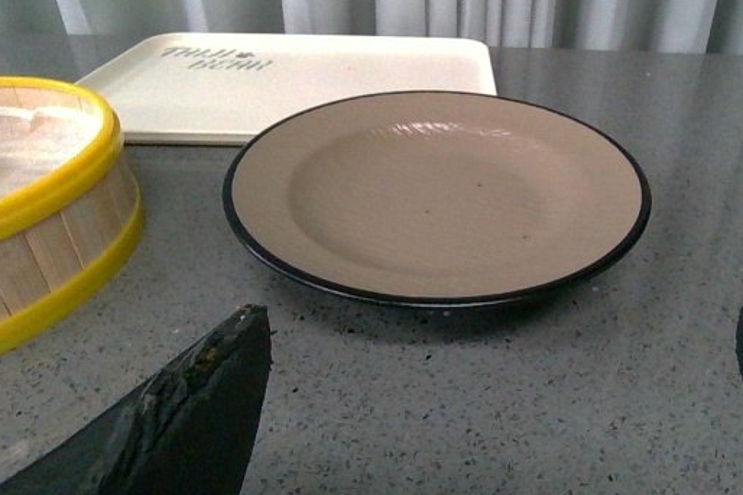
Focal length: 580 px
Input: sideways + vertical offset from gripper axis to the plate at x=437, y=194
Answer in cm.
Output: left 1.3 centimeters / down 10.2 centimeters
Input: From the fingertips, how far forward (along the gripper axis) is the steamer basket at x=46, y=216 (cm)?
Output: 14.2 centimeters
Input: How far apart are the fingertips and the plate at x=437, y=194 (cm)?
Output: 24.2 centimeters
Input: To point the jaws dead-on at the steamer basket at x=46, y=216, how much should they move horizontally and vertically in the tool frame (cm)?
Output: left 18.8 centimeters / down 6.8 centimeters
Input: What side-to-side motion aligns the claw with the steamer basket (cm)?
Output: left 18.8 centimeters
